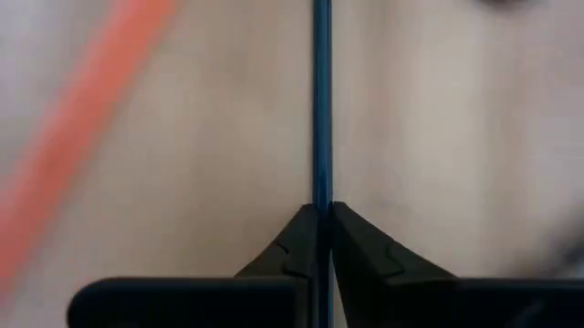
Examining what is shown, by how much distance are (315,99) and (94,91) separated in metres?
0.071

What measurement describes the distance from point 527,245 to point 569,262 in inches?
0.71

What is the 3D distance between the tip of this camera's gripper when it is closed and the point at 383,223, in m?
0.022

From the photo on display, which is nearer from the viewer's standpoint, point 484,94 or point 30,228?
point 30,228

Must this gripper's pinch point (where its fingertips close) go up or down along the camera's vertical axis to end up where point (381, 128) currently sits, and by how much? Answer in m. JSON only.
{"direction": "up", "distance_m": 0.032}

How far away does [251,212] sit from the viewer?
96 millimetres

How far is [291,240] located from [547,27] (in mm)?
134

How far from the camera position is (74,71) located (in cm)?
9.2

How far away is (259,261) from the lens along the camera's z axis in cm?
6.4

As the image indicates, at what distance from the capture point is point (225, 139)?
0.097 metres

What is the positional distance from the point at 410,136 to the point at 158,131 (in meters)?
0.086

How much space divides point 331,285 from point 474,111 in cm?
8.3

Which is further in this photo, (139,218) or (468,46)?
(468,46)

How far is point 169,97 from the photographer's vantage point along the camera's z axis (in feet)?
0.314

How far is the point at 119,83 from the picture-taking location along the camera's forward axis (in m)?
0.094

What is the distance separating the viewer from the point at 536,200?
11.1 centimetres

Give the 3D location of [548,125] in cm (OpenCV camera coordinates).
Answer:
(10.0, -1.6, 11.4)

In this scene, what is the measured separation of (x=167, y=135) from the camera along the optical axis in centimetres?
9.5

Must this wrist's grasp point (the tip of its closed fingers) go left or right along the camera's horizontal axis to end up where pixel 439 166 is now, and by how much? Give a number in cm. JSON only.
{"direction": "right", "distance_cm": 4.2}

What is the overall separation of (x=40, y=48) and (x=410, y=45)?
0.406 feet

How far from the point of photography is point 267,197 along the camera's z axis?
97mm

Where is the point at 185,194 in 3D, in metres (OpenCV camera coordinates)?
(-0.034, 0.009, 0.094)

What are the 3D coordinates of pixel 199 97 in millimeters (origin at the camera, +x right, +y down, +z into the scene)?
(-31, -23, 97)

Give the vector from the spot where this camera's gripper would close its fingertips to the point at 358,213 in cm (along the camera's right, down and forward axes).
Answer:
(1.2, -0.2, -0.8)
